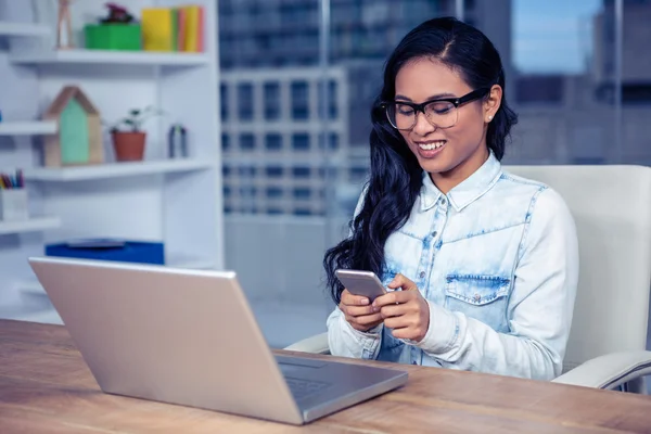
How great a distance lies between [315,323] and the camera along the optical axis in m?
5.01

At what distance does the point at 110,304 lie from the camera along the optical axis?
1115 millimetres

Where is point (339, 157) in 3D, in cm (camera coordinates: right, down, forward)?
(8, -37, 600)

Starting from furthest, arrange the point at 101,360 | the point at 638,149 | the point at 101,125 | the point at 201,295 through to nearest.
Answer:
the point at 638,149 → the point at 101,125 → the point at 101,360 → the point at 201,295

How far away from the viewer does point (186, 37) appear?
3420mm

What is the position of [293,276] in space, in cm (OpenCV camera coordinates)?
(-19, 35, 580)

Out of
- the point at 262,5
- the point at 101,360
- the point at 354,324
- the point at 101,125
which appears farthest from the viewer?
the point at 262,5

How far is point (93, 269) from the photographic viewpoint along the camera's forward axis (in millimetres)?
1104

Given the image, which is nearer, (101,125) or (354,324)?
(354,324)

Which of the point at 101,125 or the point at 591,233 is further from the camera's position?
the point at 101,125

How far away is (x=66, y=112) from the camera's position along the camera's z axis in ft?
9.90

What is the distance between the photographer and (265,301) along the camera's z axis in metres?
5.67

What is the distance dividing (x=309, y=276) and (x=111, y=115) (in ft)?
8.36

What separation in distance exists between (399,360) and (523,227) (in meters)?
0.32

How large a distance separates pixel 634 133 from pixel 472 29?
13.4 feet

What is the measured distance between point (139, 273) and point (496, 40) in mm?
4909

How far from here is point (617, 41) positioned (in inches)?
150

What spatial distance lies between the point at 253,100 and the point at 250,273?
121cm

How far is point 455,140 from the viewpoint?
1628 mm

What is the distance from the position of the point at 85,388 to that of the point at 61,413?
11cm

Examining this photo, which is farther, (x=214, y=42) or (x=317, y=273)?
(x=317, y=273)

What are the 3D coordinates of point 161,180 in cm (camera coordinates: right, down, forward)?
(-61, -13, 358)

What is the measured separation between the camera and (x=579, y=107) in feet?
17.6
